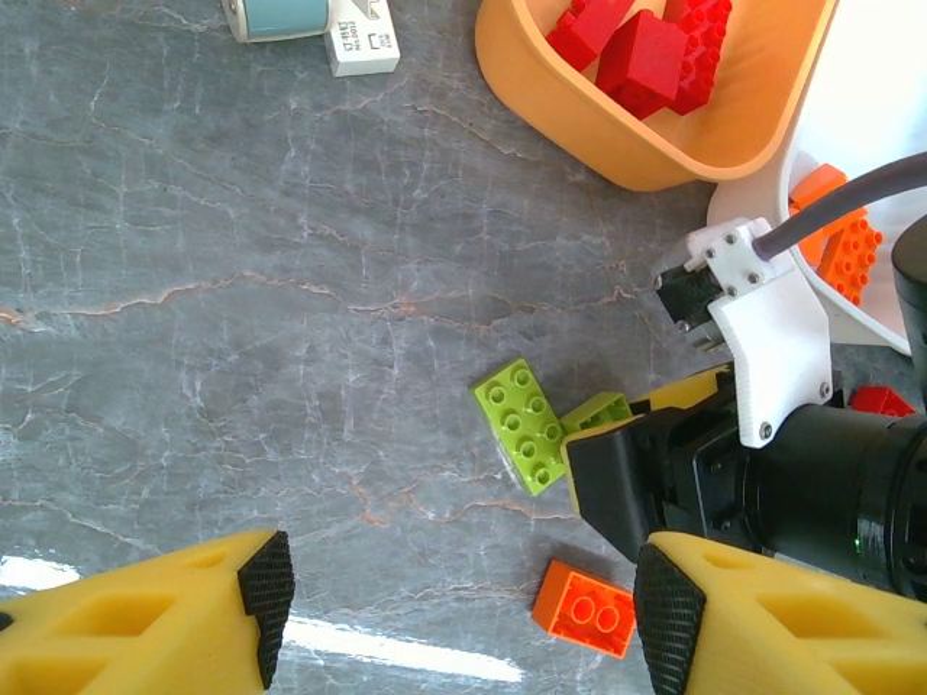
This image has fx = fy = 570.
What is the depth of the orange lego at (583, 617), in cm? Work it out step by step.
True size ~ 3.3 cm
Edges: (574, 642), (598, 578)
Size in pixels = sqrt((598 - 574)**2 + (642 - 578)**2) = 68 px
Depth = focal length * true size / size in pixels = 570 * 3.3 / 68 = 27.7 cm
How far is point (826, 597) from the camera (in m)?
0.069
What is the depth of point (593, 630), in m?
0.288
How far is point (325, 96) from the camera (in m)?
0.265
